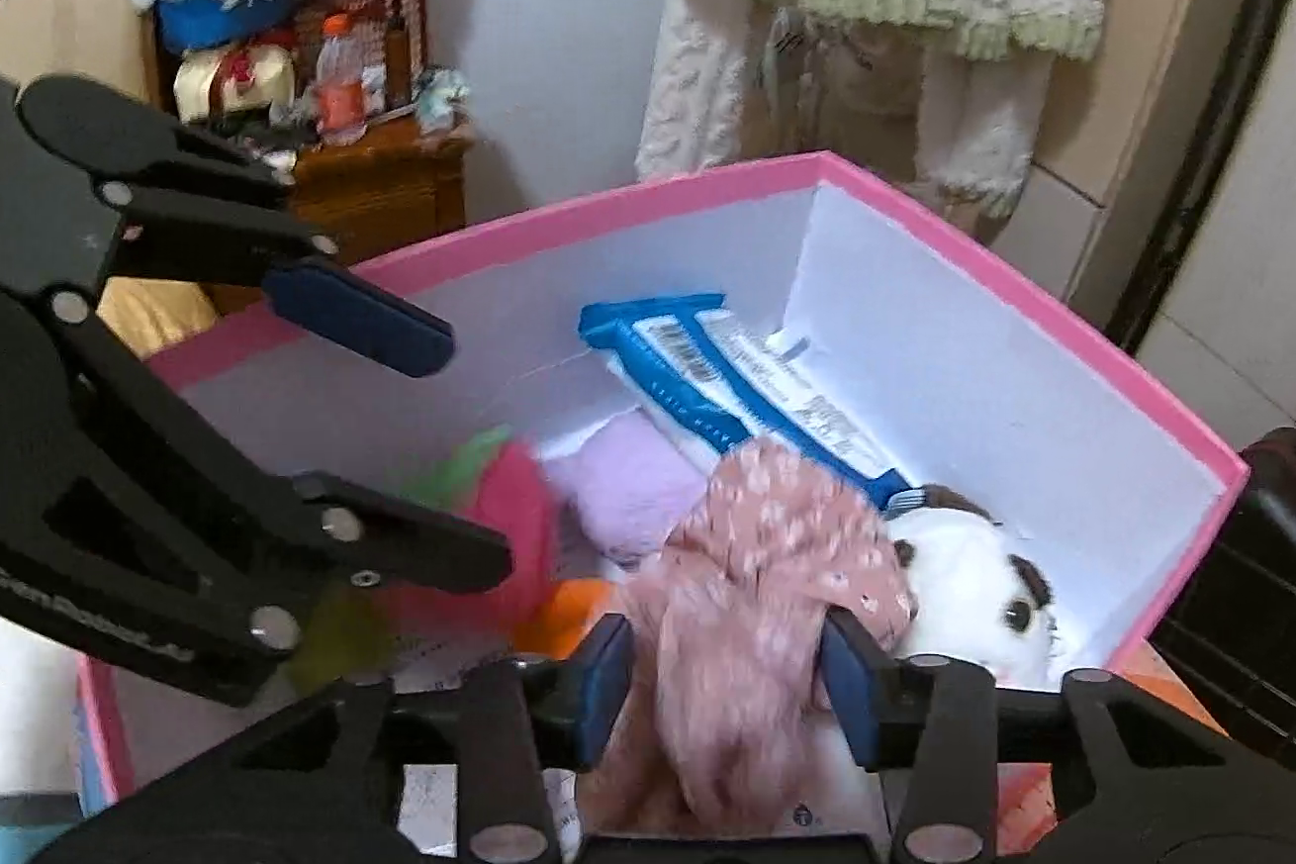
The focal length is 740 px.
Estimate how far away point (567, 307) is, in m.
0.246
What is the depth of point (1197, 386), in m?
0.775
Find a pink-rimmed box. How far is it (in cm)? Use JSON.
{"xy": [636, 196], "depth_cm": 23.4}
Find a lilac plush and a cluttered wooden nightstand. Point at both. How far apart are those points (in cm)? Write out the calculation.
Lilac plush: at (628, 493), depth ≈ 24.2 cm
Cluttered wooden nightstand: at (379, 196), depth ≈ 83.8 cm
Gap in the image plane ≈ 54.9 cm
Depth gap = 83.8 − 24.2 = 59.6 cm
Distance = √(gap in the image plane² + depth gap²) = √(54.9² + 59.6²) = 81.0 cm
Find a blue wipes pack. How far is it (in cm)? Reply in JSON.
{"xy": [736, 383], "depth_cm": 24.7}
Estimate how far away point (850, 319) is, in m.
0.303
